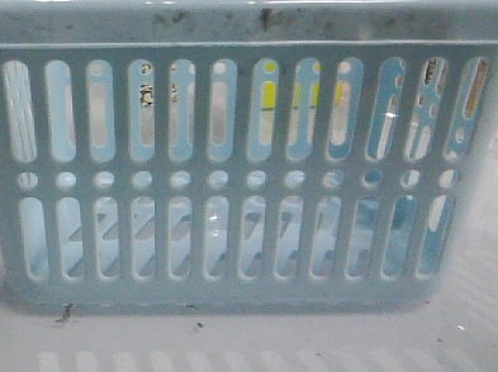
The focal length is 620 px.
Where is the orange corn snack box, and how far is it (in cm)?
(474, 95), 29.4 cm
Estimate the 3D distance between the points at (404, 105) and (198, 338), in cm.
16.2
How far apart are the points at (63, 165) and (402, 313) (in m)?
0.208
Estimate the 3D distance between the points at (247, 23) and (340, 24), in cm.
3.8
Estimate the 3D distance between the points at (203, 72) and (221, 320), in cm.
14.9
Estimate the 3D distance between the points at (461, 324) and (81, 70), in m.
0.251
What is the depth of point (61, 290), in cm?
34.2
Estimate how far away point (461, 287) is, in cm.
37.4
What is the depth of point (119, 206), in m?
0.318
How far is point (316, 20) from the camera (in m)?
0.255
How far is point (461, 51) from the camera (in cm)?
28.1
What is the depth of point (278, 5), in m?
0.252
